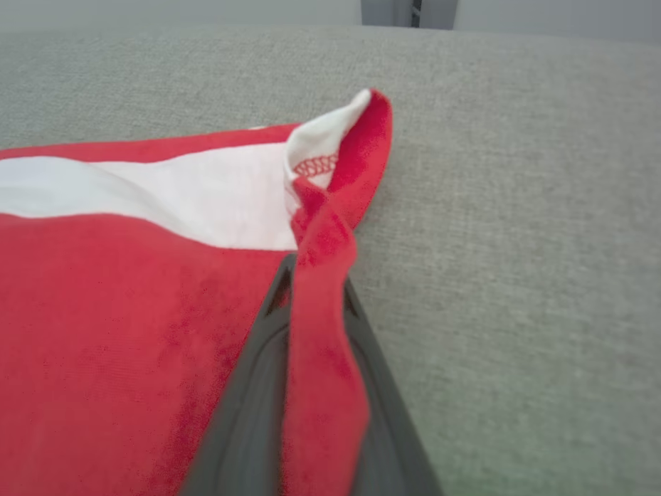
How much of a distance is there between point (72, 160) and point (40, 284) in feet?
0.172

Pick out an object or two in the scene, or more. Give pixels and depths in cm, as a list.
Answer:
- garment (40,312): 9.1 cm

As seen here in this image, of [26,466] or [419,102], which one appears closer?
[26,466]

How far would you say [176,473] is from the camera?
75 mm

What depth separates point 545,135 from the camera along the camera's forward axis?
0.128 meters

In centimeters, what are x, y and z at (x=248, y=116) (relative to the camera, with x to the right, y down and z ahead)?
(-3.5, -5.6, 14.6)

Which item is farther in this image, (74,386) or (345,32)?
(345,32)

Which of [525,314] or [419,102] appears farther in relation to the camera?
[419,102]

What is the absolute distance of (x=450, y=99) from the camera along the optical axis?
143mm

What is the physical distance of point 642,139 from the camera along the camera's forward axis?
0.125 m

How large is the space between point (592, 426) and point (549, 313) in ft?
0.093

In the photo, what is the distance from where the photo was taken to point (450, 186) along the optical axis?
12.0cm

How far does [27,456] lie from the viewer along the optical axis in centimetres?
7.6

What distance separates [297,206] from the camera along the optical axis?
101 mm

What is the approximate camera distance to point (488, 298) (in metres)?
0.101

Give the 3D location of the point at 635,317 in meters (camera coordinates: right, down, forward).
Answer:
(0.082, 0.019, 0.095)

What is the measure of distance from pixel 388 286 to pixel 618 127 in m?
0.107

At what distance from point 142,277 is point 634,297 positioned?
13.6 centimetres
